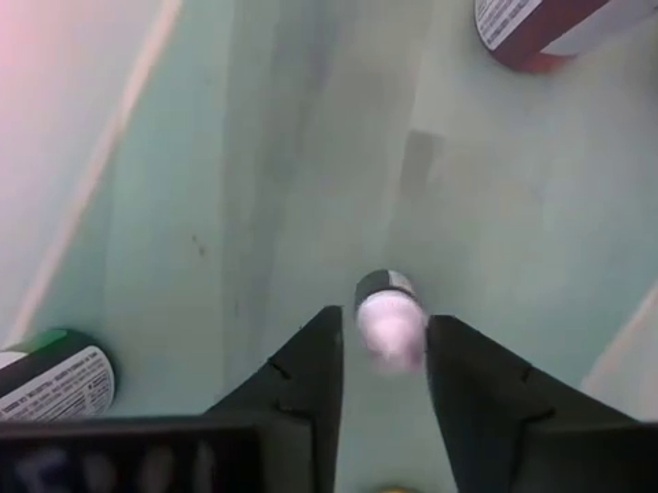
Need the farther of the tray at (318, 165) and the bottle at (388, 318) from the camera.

The tray is the farther one.

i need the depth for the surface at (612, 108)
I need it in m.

0.125 metres from the camera.

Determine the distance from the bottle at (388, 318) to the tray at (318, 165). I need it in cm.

Approximately 5.8 centimetres.

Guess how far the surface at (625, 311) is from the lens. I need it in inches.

Its depth is about 5.3 inches.

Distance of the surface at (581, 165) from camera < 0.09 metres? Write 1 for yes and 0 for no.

0

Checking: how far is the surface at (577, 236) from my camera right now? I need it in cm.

That's 13.2 centimetres.

